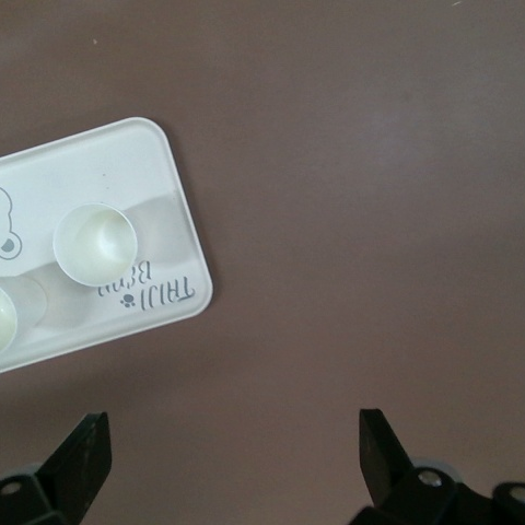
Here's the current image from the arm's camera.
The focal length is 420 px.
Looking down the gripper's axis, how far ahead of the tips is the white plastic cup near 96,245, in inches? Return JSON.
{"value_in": 11.0}

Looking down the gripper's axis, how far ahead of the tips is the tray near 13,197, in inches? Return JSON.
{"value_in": 12.2}

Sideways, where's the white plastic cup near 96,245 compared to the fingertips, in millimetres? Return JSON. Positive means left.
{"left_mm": 157}

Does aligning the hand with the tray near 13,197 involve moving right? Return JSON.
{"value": false}

